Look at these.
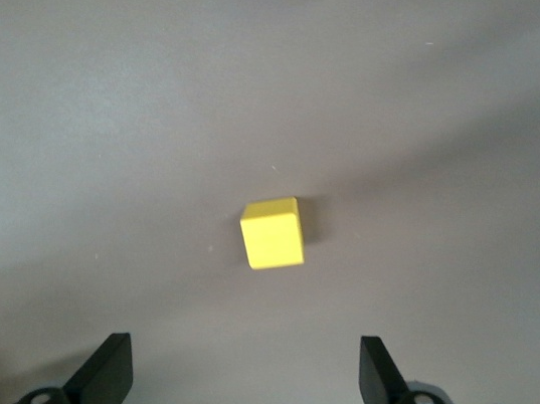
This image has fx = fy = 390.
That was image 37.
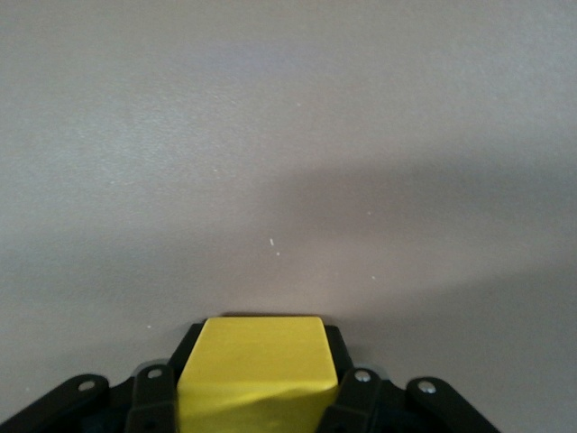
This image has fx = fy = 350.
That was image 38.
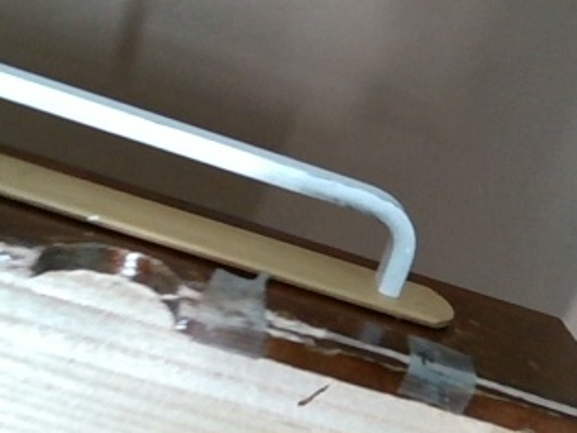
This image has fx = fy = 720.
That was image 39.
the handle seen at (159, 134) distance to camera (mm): 217
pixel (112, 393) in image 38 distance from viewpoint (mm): 110
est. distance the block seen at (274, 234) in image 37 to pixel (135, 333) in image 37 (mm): 234
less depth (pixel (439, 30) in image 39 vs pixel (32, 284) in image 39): pixel (32, 284) in image 39
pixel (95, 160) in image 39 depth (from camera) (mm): 372
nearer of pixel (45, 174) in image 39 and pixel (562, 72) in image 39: pixel (45, 174) in image 39
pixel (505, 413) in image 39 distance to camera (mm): 201
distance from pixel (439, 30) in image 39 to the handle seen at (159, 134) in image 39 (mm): 176
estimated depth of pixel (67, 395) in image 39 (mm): 286
